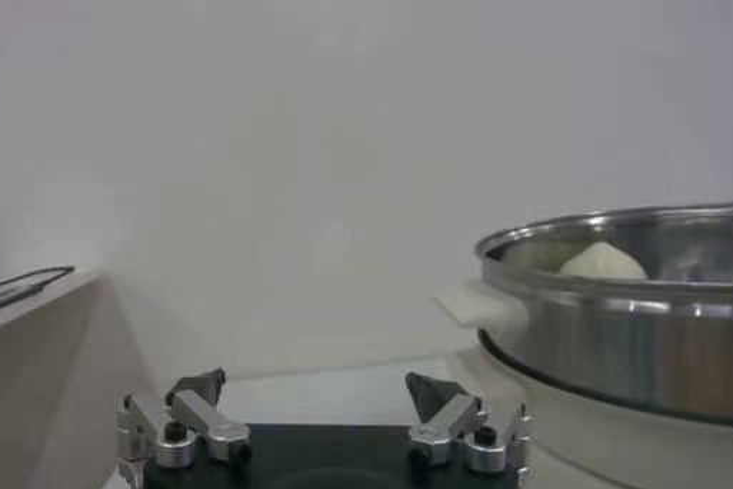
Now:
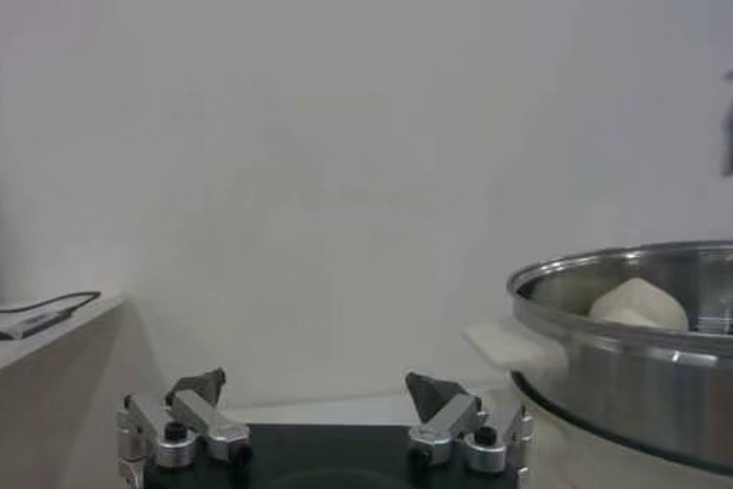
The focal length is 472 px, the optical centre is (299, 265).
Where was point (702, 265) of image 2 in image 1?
[662, 229]
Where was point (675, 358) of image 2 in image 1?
[631, 307]
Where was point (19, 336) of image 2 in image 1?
out of view
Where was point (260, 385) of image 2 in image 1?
[239, 358]
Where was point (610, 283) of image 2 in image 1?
[577, 248]
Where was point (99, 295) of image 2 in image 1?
[72, 270]
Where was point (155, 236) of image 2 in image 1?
[129, 210]
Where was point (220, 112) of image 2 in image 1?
[194, 82]
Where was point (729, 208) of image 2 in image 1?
[693, 178]
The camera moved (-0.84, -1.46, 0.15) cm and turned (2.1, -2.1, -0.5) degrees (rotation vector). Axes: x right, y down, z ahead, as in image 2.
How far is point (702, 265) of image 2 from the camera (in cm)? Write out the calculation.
In image 1: (662, 229)
Lens distortion: small
Corrected for the turn = (662, 229) rotated by (-2.1, 2.1, 0.5) degrees = (690, 249)
Shift in y = 249 − 265 = -16 px
Pixels from centre = 249 − 265 = -16 px
Depth = (focal length × move down − pixels from centre × move ahead) / shift = (472 × (-1.46) − (-16) × 0.15) / (-16) = (-689.12 − (-2.4)) / (-16) = -686.72 / (-16) = 42.9 cm
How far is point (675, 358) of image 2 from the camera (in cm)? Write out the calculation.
In image 1: (631, 307)
Lens distortion: small
Corrected for the turn = (631, 307) rotated by (-2.1, 2.1, 0.5) degrees = (659, 329)
Shift in y = 329 − 358 = -29 px
Pixels from centre = 329 − 265 = 64 px
Depth = (focal length × move down − pixels from centre × move ahead) / shift = (472 × (-1.46) − 64 × 0.15) / (-29) = (-689.12 − 9.6) / (-29) = -698.72 / (-29) = 24.1 cm
